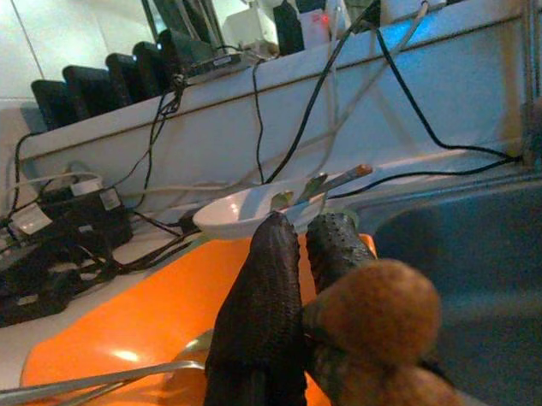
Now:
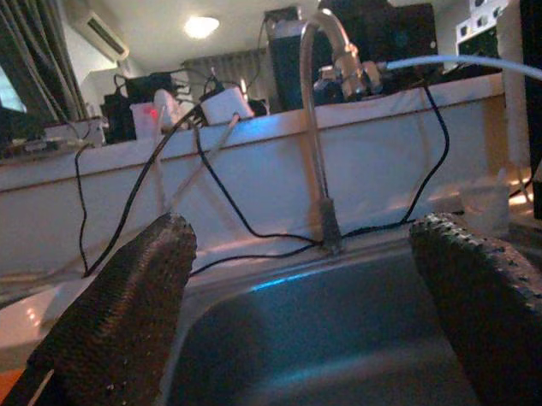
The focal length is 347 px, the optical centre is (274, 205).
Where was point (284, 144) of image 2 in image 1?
[481, 37]
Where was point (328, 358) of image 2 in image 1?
[523, 288]
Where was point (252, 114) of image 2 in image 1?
[443, 2]
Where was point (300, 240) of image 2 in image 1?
[489, 156]
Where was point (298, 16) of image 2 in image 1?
out of view
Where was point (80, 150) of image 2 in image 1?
[255, 64]
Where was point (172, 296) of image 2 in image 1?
on the gripper
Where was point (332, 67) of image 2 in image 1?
out of view
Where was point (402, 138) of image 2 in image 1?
out of view
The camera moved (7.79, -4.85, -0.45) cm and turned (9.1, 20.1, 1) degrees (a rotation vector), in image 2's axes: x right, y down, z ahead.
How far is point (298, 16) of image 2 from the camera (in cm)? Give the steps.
Match in image 1: out of view, so can't triangulate
Depth ≈ 76.1 cm
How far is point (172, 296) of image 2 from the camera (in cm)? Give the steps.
Match in image 1: it moves with the camera, so can't triangulate
Depth ≈ 8.2 cm
